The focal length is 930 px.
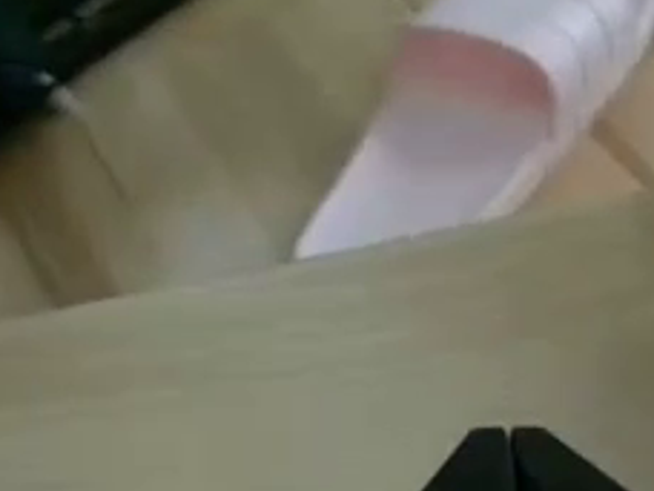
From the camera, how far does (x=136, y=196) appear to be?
0.552 m

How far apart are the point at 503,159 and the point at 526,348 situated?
0.204m

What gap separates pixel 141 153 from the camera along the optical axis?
0.568 m

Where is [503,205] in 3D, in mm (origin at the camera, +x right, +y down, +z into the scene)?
(84, -19, 437)

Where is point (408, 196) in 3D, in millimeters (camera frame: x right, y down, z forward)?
(41, -23, 451)

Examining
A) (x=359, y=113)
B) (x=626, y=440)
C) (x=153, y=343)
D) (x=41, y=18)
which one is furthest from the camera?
(x=41, y=18)

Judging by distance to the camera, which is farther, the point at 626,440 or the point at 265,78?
the point at 265,78

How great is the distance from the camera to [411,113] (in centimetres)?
47.4

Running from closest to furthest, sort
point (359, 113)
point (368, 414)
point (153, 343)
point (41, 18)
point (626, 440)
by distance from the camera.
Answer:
point (626, 440) < point (368, 414) < point (153, 343) < point (359, 113) < point (41, 18)

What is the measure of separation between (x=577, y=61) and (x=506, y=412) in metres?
0.231

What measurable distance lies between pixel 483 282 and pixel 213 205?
0.281 m

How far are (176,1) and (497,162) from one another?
0.911ft

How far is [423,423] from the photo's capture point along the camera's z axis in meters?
0.254

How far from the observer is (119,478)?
0.911 feet

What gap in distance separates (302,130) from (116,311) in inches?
9.67

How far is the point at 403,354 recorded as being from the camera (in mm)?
266

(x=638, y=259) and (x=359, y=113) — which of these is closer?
(x=638, y=259)

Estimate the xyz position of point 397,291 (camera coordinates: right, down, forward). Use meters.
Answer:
(0.022, 0.014, 0.278)

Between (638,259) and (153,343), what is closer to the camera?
(638,259)

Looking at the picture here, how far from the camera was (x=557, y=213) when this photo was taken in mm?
273

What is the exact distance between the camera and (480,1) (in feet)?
1.479

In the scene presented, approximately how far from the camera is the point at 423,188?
0.451 m

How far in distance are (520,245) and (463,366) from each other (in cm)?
4.1
